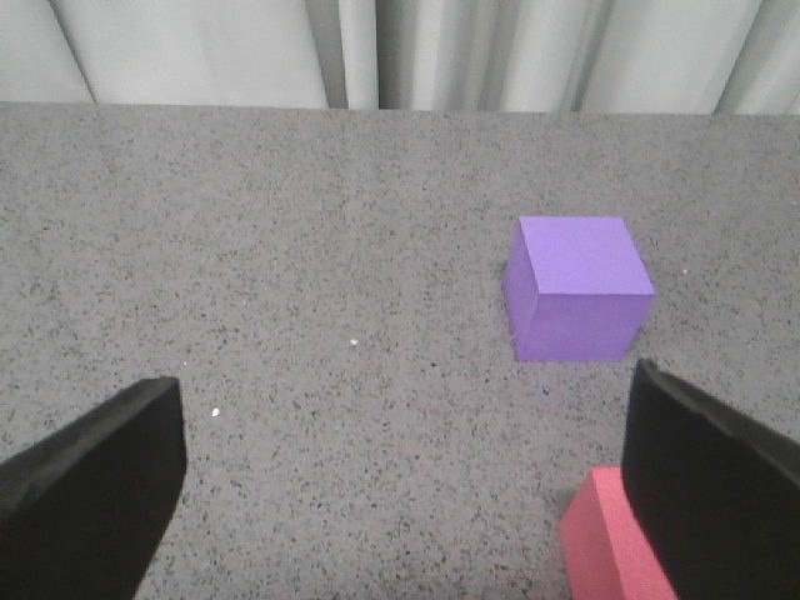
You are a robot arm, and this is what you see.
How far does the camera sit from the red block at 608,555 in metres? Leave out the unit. 0.231
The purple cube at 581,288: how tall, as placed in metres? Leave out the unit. 0.061
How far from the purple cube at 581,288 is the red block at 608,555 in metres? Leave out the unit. 0.130
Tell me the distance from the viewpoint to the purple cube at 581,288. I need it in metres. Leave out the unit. 0.316
